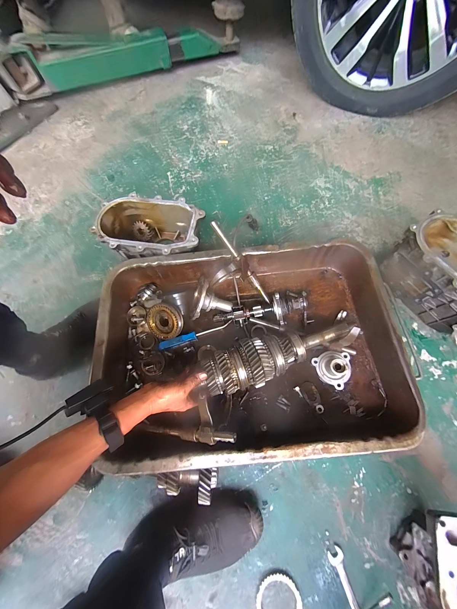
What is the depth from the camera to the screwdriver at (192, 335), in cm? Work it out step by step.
Opposite edges: (158, 345), (228, 325)
Real span across the view ≈ 18.4 cm
Span in the image = √((228 - 158)² + (345 - 325)²) = 73 px
Focal length ≈ 220 px
Depth = focal length × real span / span in the image = 220 × 18.4 / 73 = 55.5 cm
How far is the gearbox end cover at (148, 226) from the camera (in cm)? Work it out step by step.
Opposite edges: (91, 229), (198, 240)
Real span across the view ≈ 30.1 cm
Span in the image = √((198 - 91)² + (240 - 229)²) = 108 px
Depth = focal length × real span / span in the image = 220 × 30.1 / 108 = 61.3 cm
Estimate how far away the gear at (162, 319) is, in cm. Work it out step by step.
Opposite edges: (146, 321), (183, 321)
Real span across the view ≈ 9.3 cm
Span in the image = 183 - 146 = 37 px
Depth = focal length × real span / span in the image = 220 × 9.3 / 37 = 55.3 cm
